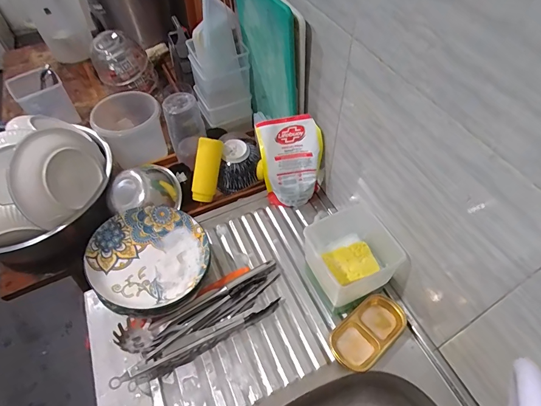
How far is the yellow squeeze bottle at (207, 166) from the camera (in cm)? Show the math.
Opposite edges: (212, 138), (201, 202)
Real size: about 15.9 cm
Size in the image = sqrt((212 - 201)^2 + (202 - 138)^2) = 65 px
Focal length: about 340 px
Distance = focal length * real size / size in the image = 340 * 15.9 / 65 = 83.2 cm
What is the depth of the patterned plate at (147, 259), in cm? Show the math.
Opposite edges: (83, 259), (209, 259)
Real size: about 24.8 cm
Size in the image = 209 - 83 = 126 px
Distance = focal length * real size / size in the image = 340 * 24.8 / 126 = 66.9 cm
